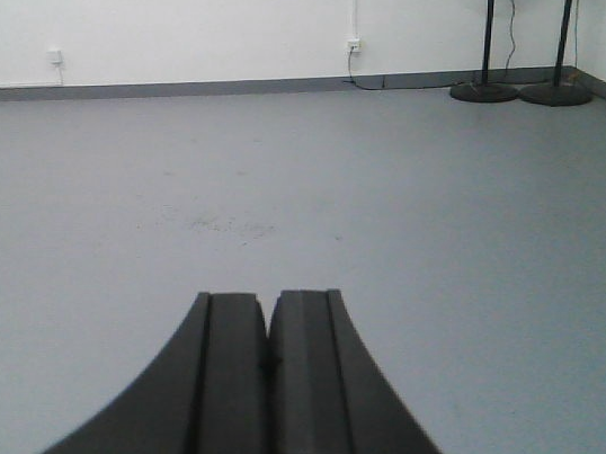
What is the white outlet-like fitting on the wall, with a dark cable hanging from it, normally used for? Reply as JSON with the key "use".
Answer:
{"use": "supplying electrical power to plugged-in devices"}
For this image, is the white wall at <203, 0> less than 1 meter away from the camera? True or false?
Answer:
false
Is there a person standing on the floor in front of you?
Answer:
No, nobody is there.
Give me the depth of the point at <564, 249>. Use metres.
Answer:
1.87 meters
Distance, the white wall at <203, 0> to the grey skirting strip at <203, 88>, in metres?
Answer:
0.58 meters
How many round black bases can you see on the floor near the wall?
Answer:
There are two round black bases.
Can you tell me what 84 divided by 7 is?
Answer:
It's 12.
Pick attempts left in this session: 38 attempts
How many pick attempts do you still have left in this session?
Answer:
38 attempts
